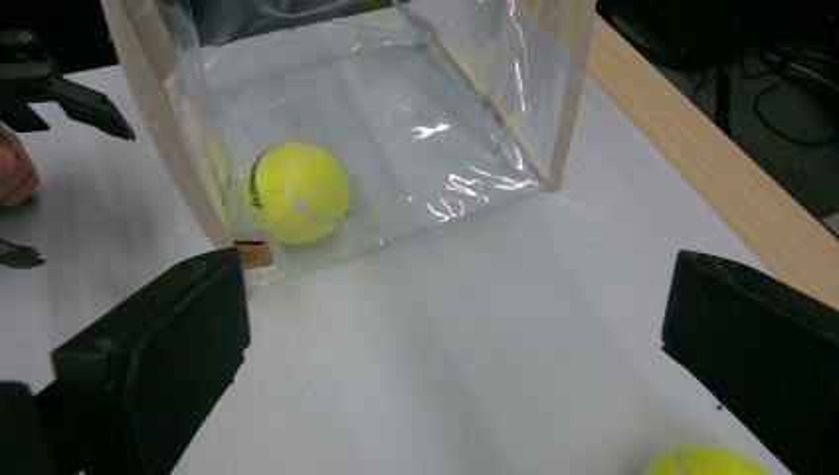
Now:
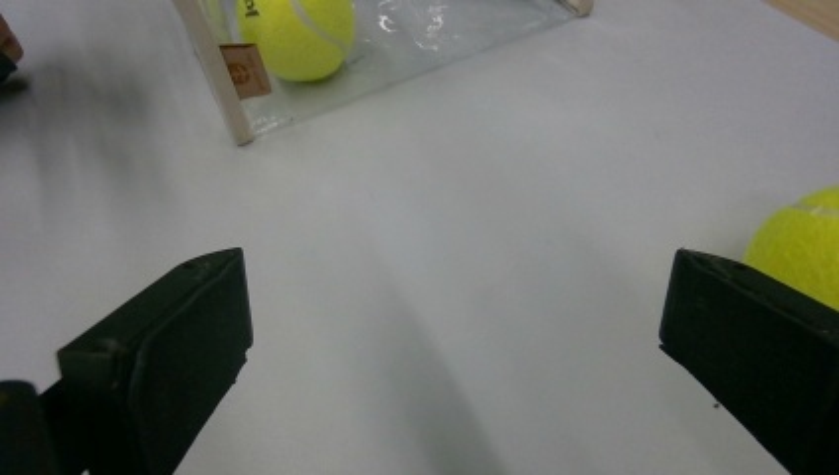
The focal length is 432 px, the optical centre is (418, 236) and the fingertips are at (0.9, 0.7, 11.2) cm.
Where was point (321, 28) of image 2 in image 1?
[317, 218]
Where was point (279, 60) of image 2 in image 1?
[283, 232]
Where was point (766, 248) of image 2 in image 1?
out of view
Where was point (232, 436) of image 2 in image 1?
out of view
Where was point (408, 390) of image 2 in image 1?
out of view
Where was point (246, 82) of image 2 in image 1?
[253, 260]
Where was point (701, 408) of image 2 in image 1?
out of view
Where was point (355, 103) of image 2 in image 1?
[346, 262]
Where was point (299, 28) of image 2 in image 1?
[298, 221]
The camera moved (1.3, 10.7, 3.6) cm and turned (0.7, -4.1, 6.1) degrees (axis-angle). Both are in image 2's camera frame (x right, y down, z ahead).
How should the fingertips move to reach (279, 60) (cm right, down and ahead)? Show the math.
Match in image 1: (283, 232)
Lens distortion: small
Corrected for the turn = (283, 232) rotated by (-0.7, 4.1, -6.1) degrees = (317, 250)
Disparity in y = 250 - 60 = 190 px
Pixels from centre = 250 - 236 = 14 px
Depth = (focal length · move down - pixels from centre · move ahead) / disparity = (432 · 10.7 - 14 · 3.6) / 190 = (4622.4 - 50.4) / 190 = 4572 / 190 = 24.1 cm
Right of the camera = (x - centre x) · depth / focal length = (279 - 418) · 24.1 / 432 = -7.8 cm
Down from the camera = (y - centre y) · depth / focal length = (60 - 236) · 24.1 / 432 = -9.8 cm
From the fingertips = (right, down, depth) - fingertips = (-7.8, -9.8, 24.1) - (0.9, 0.7, 11.2) = (-8.7, -10.5, 12.9) cm
Between the fingers? no
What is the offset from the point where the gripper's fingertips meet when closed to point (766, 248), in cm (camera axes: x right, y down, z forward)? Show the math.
Match in image 1: out of view, so can't triangulate
Depth by eye ≈ 15.5 cm
Right of the camera = (x - centre x) · depth / focal length = (766 - 418) · 15.5 / 432 = 12.5 cm
Down from the camera = (y - centre y) · depth / focal length = (248 - 236) · 15.5 / 432 = 0.4 cm
From the fingertips = (right, down, depth) - fingertips = (12.5, 0.4, 15.5) - (0.9, 0.7, 11.2) = (11.6, -0.3, 4.3) cm
Between the fingers? no
